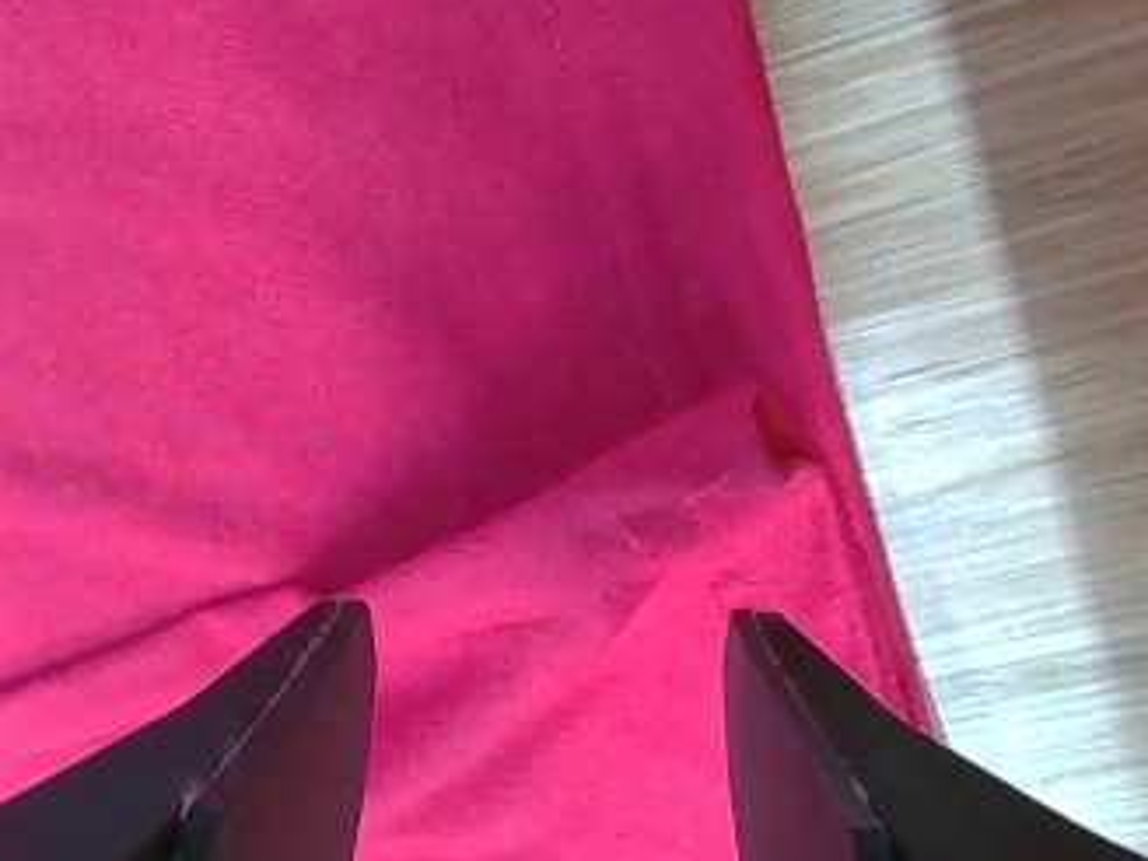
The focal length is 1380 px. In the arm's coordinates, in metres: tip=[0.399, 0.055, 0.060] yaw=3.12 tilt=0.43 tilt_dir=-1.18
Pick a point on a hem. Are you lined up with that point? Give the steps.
Hem: pixel (596, 579)
Going straight down, the gripper lands at: (587, 498)
Offset right in the picture ≈ 0.001 m
Offset up in the picture ≈ -0.010 m
Picture right, in the arm's axes = (cos(yaw), sin(yaw)) = (cos(3.12), sin(3.12)) = (-1.000, 0.022)
Picture up, in the arm's axes = (-sin(yaw), cos(yaw)) = (-0.022, -1.000)
Move = offset right × picture right + offset up × picture up = 0.001 × (-1.000, 0.022) + (-0.010) × (-0.022, -1.000) = (-0.001, 0.010) m
New position = tip + move = (0.399, 0.055) + (-0.001, 0.010) = (0.398, 0.065) m
Length of the move = √((-0.001)² + 0.010²) = 0.010 m
Lined up (within 0.02 m)? 0.010 < 0.02, so yes
